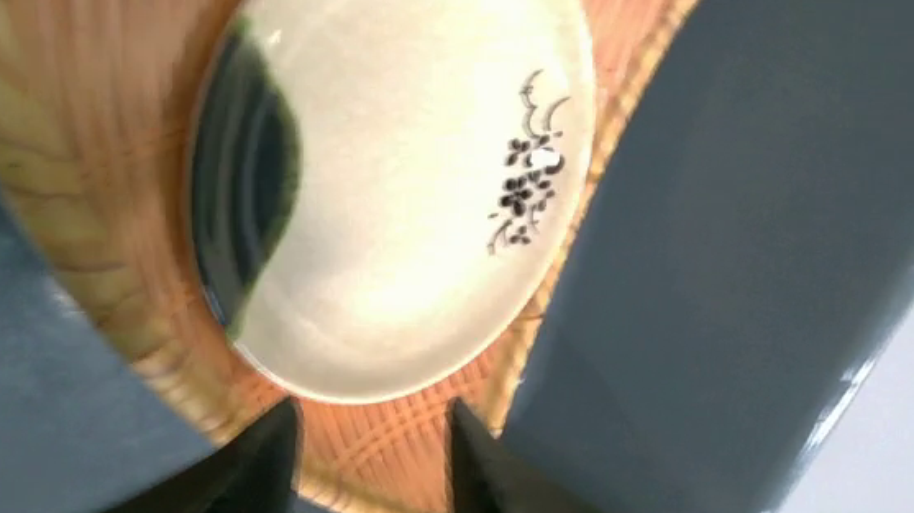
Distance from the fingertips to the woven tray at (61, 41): 9.3 centimetres.
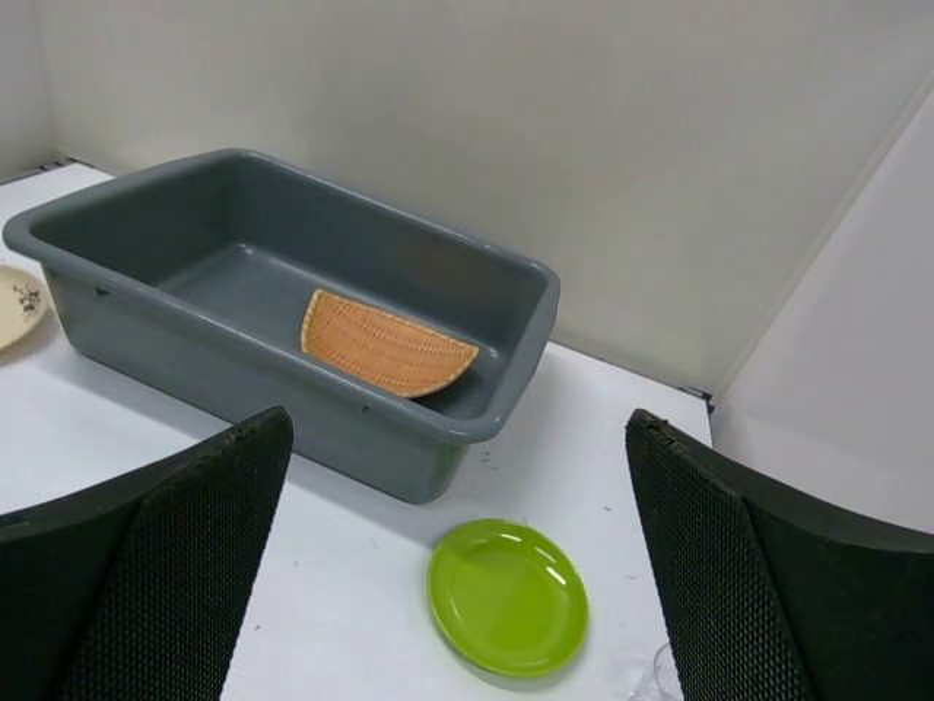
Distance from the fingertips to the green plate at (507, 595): 41.9 centimetres.
